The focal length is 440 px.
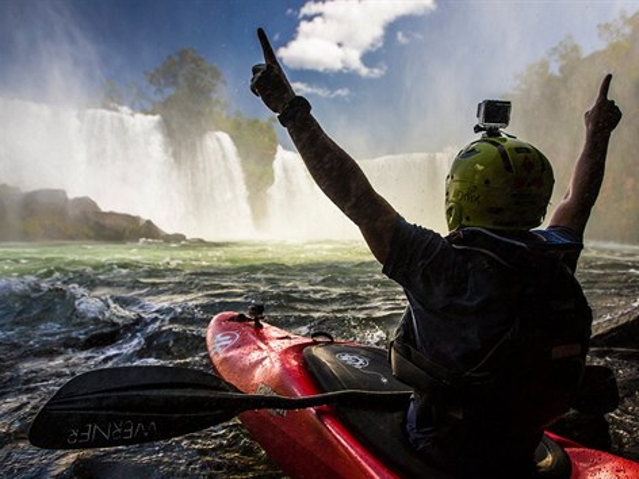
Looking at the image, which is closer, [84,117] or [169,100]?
[84,117]

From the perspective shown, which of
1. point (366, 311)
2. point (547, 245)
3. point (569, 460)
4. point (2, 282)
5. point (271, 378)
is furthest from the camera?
point (2, 282)

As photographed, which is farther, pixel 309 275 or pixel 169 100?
pixel 169 100

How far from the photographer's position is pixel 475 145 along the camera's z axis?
60.5 inches

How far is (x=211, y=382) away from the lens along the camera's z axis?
83.2 inches

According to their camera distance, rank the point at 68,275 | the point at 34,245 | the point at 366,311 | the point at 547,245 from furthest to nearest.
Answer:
the point at 34,245 > the point at 68,275 > the point at 366,311 > the point at 547,245

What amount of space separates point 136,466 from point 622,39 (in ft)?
142

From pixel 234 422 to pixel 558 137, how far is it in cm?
4121

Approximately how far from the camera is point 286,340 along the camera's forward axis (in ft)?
11.4

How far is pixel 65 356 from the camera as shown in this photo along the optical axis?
4.94 m

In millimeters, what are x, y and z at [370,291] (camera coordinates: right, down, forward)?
(1001, 1020, 8625)

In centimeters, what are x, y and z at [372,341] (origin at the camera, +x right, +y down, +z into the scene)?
(66, 125, 540)

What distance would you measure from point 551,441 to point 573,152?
1528 inches

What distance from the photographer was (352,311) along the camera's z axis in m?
6.86

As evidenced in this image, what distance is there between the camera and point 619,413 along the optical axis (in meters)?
3.26

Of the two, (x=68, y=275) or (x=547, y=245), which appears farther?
(x=68, y=275)

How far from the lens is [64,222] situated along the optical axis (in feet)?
84.5

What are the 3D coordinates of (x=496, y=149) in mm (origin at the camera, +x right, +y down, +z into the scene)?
(594, -302, 1460)

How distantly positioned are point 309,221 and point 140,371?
4089 centimetres

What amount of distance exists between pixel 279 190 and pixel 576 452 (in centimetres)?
4095

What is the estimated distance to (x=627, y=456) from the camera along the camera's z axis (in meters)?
2.71

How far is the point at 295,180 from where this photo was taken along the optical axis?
4270 centimetres

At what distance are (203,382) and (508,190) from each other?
1.58 metres
